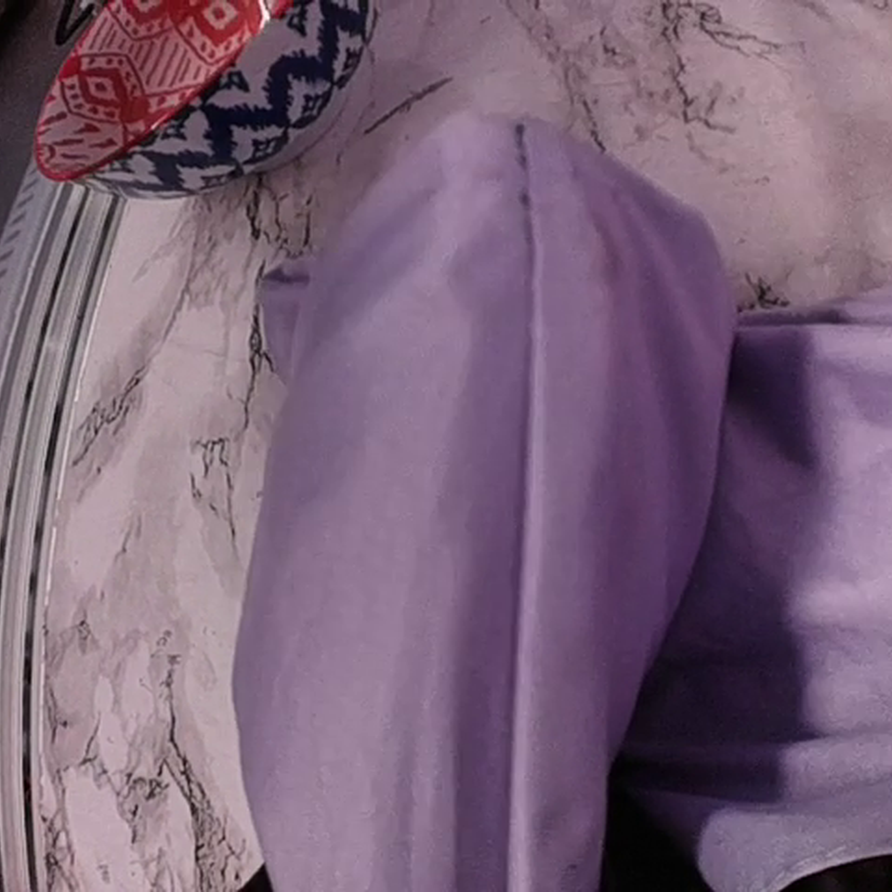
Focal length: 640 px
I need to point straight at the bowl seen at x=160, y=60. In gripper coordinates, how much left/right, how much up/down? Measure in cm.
10.1 to the left and 12.7 up
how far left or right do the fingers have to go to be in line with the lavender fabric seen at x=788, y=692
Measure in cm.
5.2 to the right
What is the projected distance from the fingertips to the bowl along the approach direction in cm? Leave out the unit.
15.3
